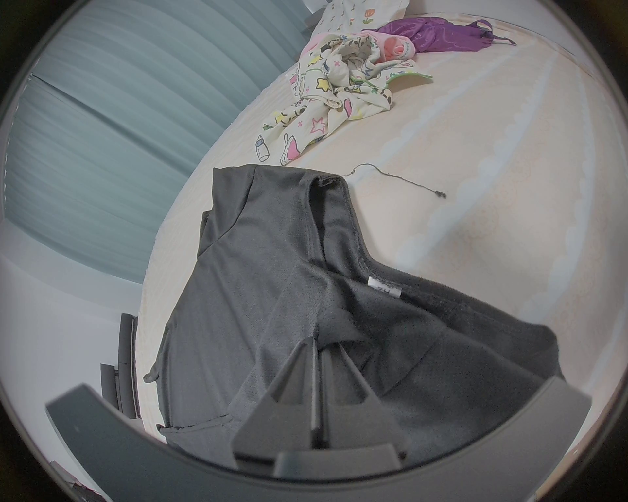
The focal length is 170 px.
> Depth reading at the surface at column 184, row 357, in mm? Use a full sentence.
The picture puts the surface at column 184, row 357 at a depth of 200 mm.
> For the surface at column 457, row 231 and the surface at column 357, row 110, which is farther from the camera? Use a full sentence.
Comparing the surface at column 357, row 110 and the surface at column 457, row 231, the more distant object is the surface at column 357, row 110.
> How far from the camera would you say the surface at column 456, row 189 is, in mm? Use a full sentence.
In camera coordinates, the surface at column 456, row 189 has a depth of 89 mm.
